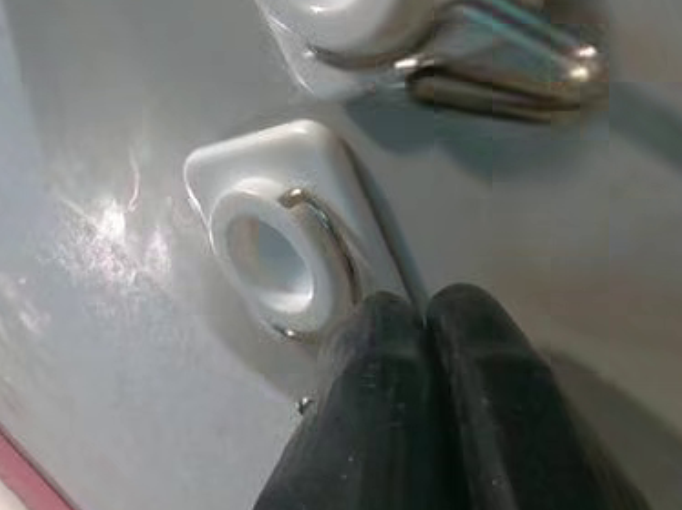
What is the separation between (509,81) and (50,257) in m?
0.198

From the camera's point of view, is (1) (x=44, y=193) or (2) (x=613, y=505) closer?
(2) (x=613, y=505)

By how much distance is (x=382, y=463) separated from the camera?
2.45 inches

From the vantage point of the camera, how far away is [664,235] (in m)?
0.082

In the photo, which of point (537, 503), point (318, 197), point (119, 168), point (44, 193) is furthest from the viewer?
point (44, 193)

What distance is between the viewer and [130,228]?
189 millimetres

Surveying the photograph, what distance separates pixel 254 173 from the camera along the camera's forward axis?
0.127 m

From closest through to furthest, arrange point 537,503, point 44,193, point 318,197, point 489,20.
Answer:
point 537,503, point 489,20, point 318,197, point 44,193

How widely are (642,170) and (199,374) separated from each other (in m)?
0.149

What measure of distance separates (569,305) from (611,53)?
0.035 m

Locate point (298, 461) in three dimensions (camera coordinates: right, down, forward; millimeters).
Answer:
(-4, 19, 66)

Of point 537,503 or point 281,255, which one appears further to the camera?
point 281,255

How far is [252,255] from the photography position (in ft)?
0.446

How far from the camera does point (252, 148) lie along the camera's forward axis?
12.5 cm

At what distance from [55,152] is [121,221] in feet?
0.091

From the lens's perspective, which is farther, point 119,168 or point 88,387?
point 88,387

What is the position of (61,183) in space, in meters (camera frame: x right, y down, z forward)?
(-0.077, -0.020, 0.207)

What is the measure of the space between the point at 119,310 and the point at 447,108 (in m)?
0.159

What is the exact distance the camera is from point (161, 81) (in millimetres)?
144

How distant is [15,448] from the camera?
481mm

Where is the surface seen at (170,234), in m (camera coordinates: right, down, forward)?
(-0.040, -0.005, 0.175)

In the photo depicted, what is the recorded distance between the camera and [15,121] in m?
0.209

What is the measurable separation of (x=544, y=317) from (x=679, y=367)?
19 millimetres
